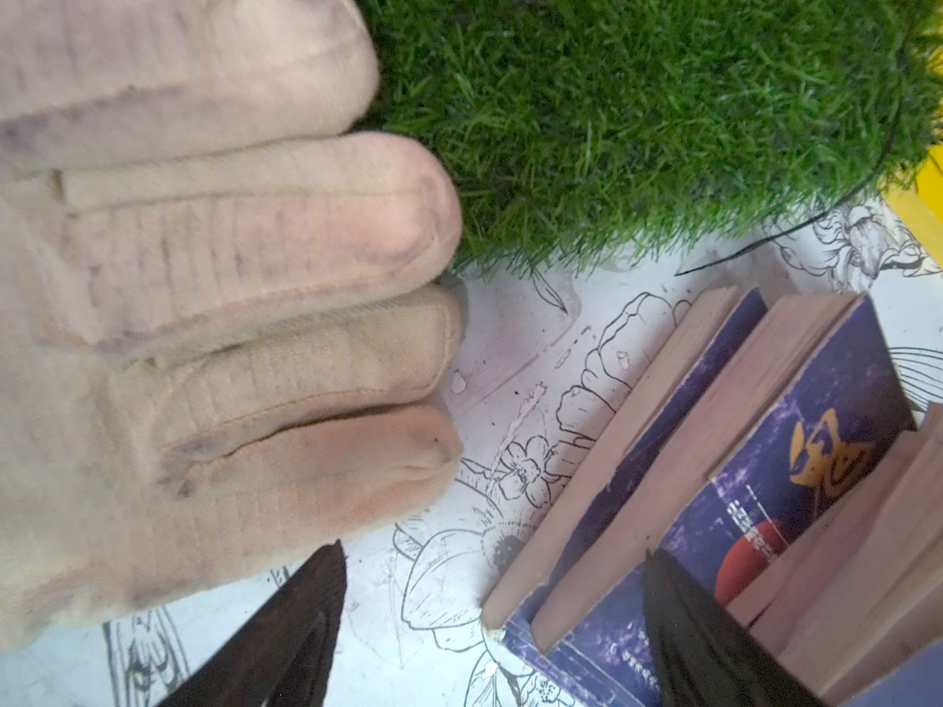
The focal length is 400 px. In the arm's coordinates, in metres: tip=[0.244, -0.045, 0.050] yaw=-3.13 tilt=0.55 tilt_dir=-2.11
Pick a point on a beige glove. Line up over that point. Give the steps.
Beige glove: pixel (162, 307)
Going straight down, the gripper lands at: (447, 500)
Gap right in the picture ~ -0.069 m
Gap up in the picture ~ 0.059 m
Picture right, in the arm's axes = (cos(yaw), sin(yaw)) = (cos(-3.13), sin(-3.13)) = (-1.000, -0.012)
Picture up, in the arm's axes = (-sin(yaw), cos(yaw)) = (0.012, -1.000)
Move = gap right * picture right + gap up * picture up = -0.069 * (-1.000, -0.012) + 0.059 * (0.012, -1.000) = (0.070, -0.058) m
New position = tip + move = (0.244, -0.045) + (0.070, -0.058) = (0.314, -0.103) m
Distance to move = sqrt(0.070**2 + (-0.058)**2) = 0.091 m
Already lined up (within 0.02 m)? 0.091 >= 0.02, so no
